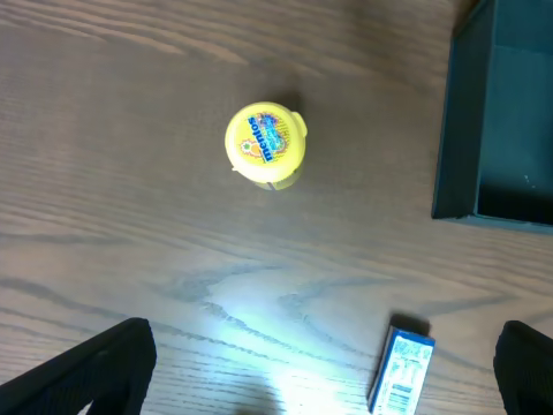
Measured from the camera, the yellow round-lidded tub at pixel x=266, y=130 is 257mm away.
The width across the yellow round-lidded tub at pixel x=266, y=130 works out to 55mm.
